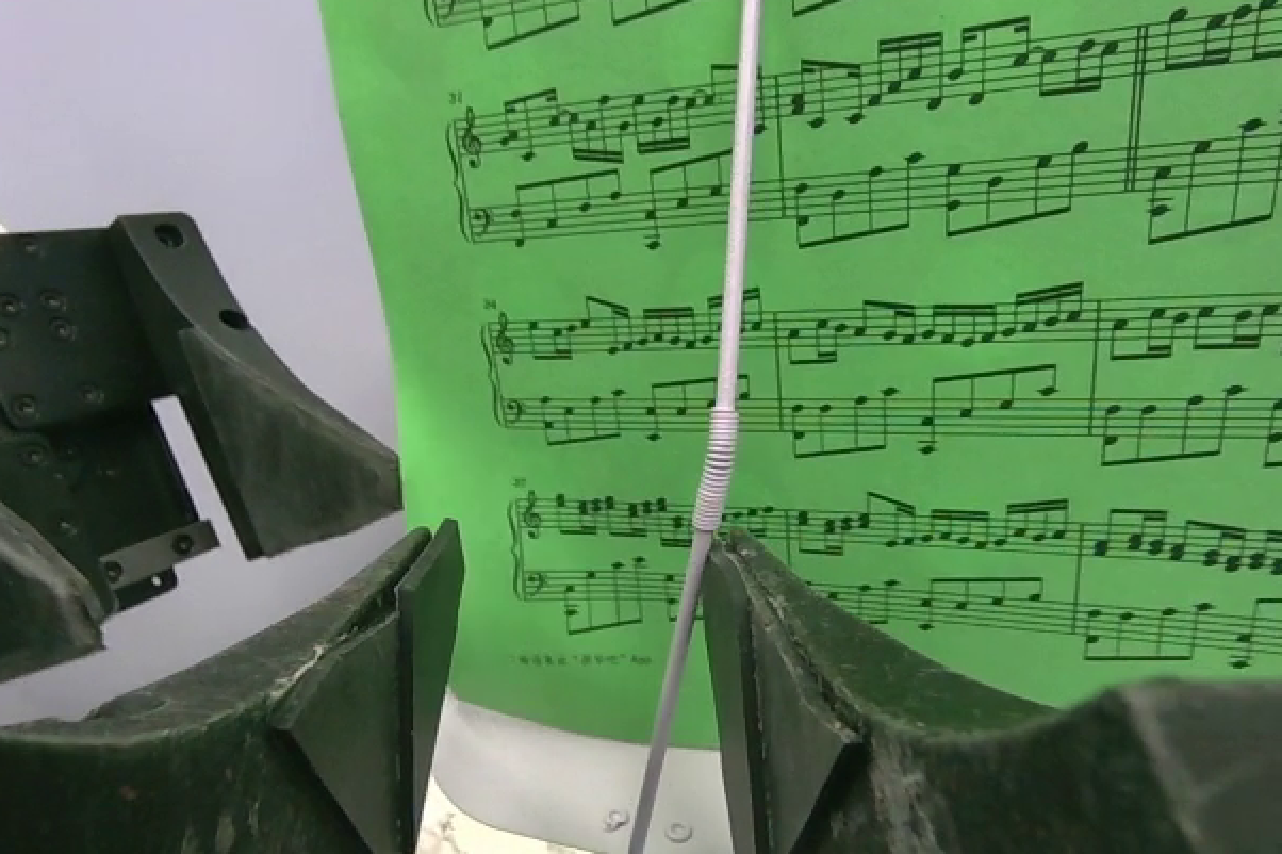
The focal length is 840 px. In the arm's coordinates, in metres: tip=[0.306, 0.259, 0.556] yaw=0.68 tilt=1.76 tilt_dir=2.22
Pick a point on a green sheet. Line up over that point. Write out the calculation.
Green sheet: at (1016, 386)
Spot straight below the gripper: (646, 738)
Offset right in the image: about 0.080 m
Offset up in the image: about 0.014 m
Image right, in the arm's axes = (cos(yaw), sin(yaw)) = (cos(0.68), sin(0.68)) = (0.778, 0.629)
Image up, in the arm's axes = (-sin(yaw), cos(yaw)) = (-0.629, 0.778)
Move = offset right * image right + offset up * image up = 0.080 * (0.778, 0.629) + 0.014 * (-0.629, 0.778) = (0.053, 0.061) m
Target = tip + move = (0.306, 0.259) + (0.053, 0.061) = (0.359, 0.320) m
Distance to move = sqrt(0.053^2 + 0.061^2) = 0.081 m
Lined up to begin with (within 0.02 m)? 0.081 >= 0.02, so no
